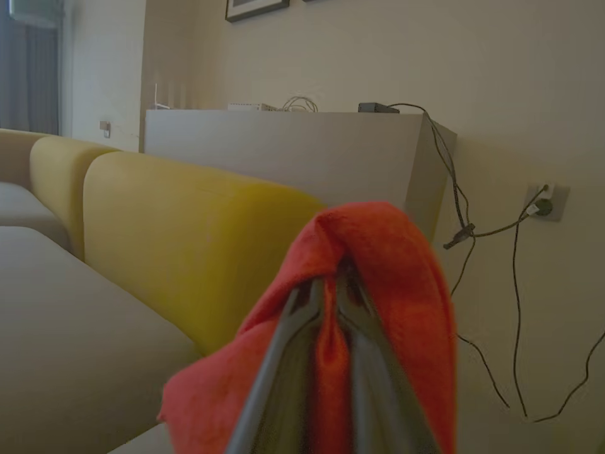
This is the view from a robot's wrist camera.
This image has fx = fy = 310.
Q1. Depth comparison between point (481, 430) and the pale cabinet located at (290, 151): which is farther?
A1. The pale cabinet located at (290, 151)

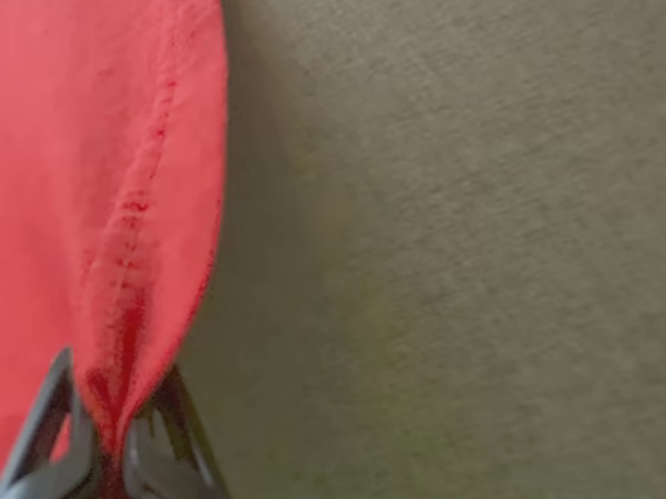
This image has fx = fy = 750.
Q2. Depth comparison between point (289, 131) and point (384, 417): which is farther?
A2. Point (289, 131)

